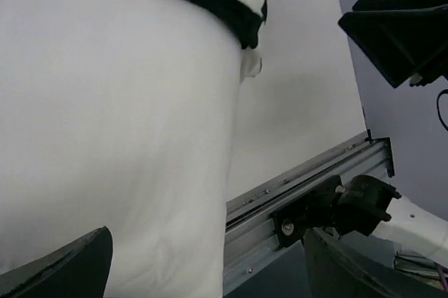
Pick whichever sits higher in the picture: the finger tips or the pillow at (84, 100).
In the picture, the pillow at (84, 100) appears higher than the finger tips.
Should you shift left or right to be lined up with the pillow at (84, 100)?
left
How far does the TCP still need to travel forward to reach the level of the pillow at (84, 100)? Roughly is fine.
About 11 centimeters, forward only.
